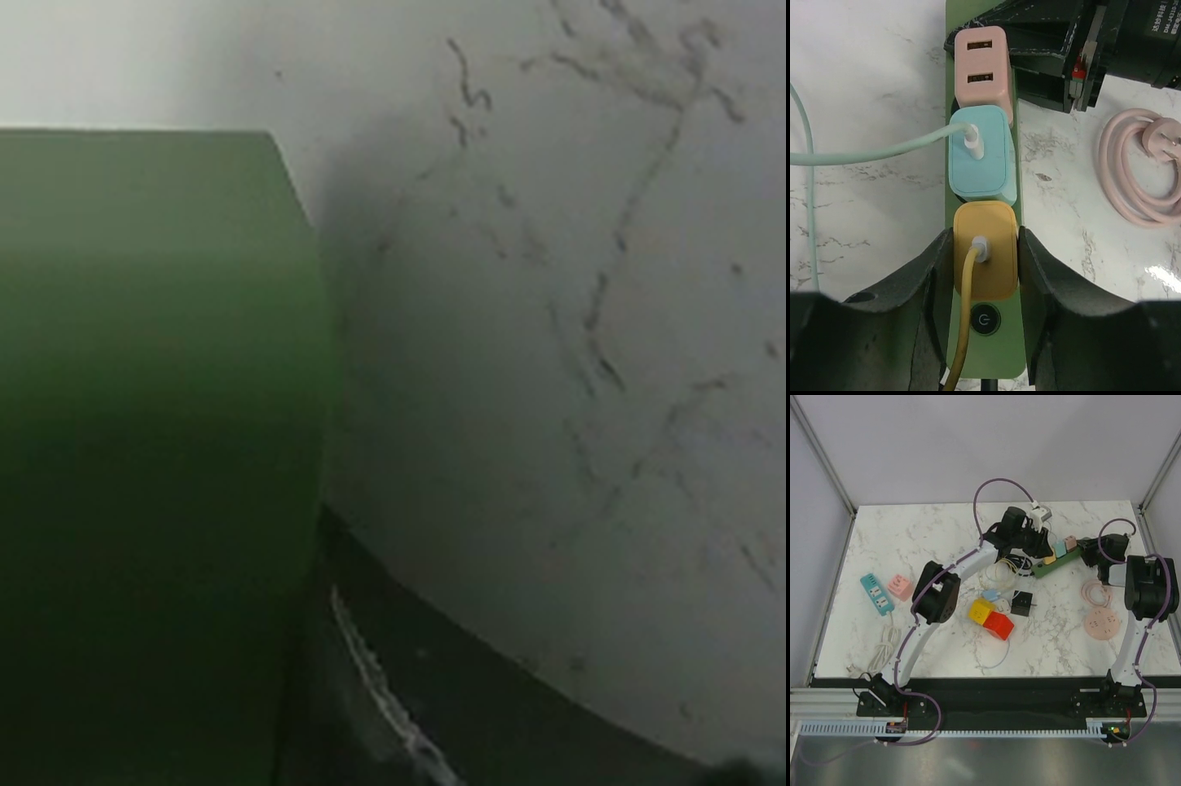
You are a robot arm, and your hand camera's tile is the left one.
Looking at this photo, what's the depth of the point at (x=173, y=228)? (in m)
0.108 m
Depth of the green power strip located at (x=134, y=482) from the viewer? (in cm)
10.3 cm
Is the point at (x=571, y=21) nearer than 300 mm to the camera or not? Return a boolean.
True
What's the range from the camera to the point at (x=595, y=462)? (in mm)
120 mm
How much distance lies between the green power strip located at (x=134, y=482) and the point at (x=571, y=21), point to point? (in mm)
51 mm
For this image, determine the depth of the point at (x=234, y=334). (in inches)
4.0 in
